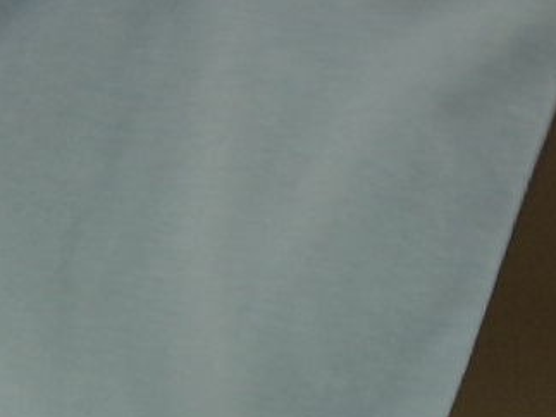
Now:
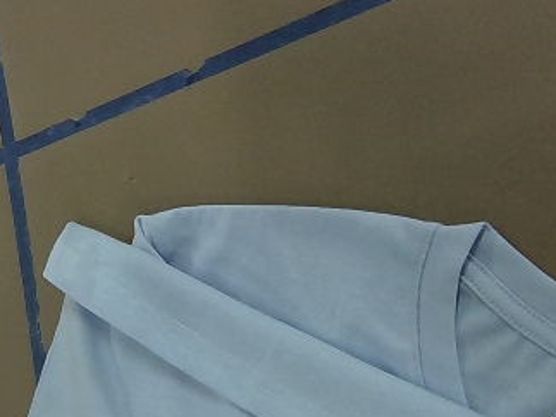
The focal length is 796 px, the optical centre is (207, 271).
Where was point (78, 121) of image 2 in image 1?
out of view
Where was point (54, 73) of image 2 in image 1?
out of view
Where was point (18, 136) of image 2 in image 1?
out of view
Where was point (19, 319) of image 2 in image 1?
out of view
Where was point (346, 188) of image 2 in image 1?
out of view
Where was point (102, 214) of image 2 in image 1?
out of view
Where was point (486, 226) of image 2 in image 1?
out of view
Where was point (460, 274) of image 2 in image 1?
out of view
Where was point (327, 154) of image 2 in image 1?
out of view
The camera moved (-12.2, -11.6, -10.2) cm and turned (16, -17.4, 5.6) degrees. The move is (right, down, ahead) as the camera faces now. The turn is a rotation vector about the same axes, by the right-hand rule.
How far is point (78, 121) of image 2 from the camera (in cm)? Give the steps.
In image 1: out of view, so can't triangulate
Depth by eye ≈ 45.5 cm
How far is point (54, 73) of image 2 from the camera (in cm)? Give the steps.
In image 1: out of view, so can't triangulate
Depth by eye ≈ 46.5 cm
